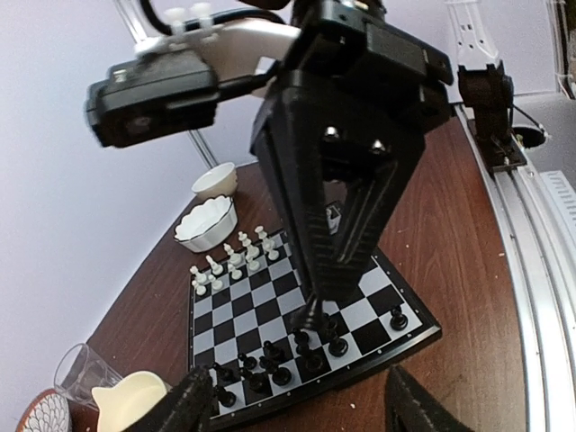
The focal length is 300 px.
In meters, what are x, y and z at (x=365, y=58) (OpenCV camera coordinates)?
(0.024, -0.057, 0.092)

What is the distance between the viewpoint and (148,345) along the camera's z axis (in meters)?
0.416

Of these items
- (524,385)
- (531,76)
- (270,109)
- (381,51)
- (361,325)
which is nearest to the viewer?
(381,51)

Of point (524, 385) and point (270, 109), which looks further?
point (524, 385)

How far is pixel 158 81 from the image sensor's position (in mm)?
93

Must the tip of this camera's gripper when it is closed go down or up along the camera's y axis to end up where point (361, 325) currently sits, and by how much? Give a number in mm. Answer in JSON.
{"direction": "down", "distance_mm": 48}

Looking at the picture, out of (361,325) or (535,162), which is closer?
(361,325)

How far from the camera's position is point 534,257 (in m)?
0.263

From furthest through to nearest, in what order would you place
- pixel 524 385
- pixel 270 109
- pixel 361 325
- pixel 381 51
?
pixel 361 325
pixel 524 385
pixel 270 109
pixel 381 51

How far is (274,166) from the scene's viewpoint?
129 millimetres

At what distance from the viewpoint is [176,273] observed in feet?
1.796

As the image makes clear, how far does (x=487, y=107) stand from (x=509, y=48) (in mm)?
304

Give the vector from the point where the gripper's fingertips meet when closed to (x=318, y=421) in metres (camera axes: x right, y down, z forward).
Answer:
(0.019, 0.129, 0.147)

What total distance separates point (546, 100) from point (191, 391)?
2.566ft

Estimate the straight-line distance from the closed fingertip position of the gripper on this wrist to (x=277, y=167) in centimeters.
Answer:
8.6

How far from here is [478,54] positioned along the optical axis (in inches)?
13.23

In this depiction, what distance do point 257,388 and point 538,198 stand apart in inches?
16.33

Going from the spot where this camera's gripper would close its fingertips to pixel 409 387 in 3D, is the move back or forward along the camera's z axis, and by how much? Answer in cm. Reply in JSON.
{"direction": "back", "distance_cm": 1.8}

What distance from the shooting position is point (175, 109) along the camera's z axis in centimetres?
10.1

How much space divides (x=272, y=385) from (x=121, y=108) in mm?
275

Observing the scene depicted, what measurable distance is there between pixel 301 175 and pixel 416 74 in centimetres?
5.7

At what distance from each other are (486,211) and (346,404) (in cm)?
29.6

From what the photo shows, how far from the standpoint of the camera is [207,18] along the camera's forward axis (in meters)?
0.095

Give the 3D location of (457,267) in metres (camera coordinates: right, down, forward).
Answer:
(0.181, 0.048, 0.307)

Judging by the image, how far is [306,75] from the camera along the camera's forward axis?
10.4cm

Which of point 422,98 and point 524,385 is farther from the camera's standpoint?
point 524,385

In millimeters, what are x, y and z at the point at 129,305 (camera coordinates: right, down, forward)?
(-336, 162, 530)
